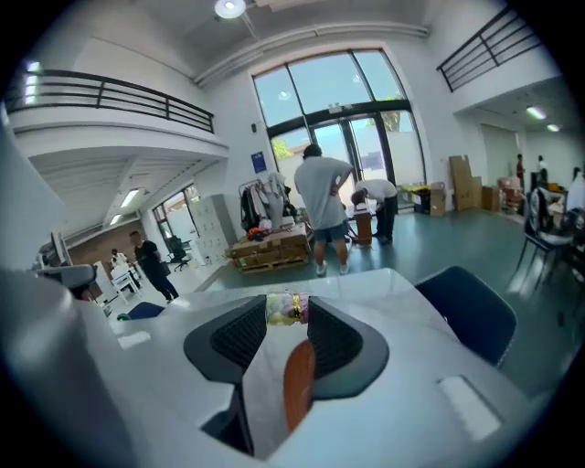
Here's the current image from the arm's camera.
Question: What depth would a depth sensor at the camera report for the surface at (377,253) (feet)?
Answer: 5.8 feet

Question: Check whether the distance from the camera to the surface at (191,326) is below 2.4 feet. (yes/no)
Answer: yes

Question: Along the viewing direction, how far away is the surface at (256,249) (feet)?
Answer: 6.7 feet

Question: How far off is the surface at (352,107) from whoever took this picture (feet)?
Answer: 7.4 feet

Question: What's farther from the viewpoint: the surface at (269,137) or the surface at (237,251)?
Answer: the surface at (269,137)

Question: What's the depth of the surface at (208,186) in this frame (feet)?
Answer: 10.8 feet

